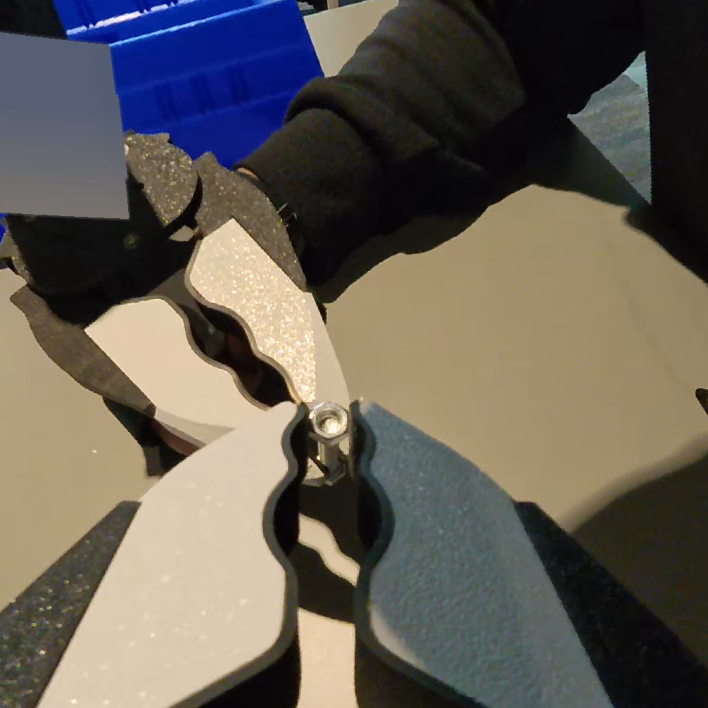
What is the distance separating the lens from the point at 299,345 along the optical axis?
17.9cm

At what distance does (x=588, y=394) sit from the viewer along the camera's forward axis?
285 millimetres

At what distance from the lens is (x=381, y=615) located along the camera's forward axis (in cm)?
7.1

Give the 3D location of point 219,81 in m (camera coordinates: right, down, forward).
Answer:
(-0.085, -0.162, 0.390)

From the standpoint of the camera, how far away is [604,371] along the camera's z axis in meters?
0.294

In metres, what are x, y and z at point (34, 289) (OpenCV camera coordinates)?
(-0.108, -0.019, 0.194)

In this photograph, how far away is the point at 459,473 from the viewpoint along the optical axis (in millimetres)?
103

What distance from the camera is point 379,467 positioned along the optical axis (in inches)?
4.07

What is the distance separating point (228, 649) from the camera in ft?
0.213

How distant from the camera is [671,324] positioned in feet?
1.021

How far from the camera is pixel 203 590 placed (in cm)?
7.3
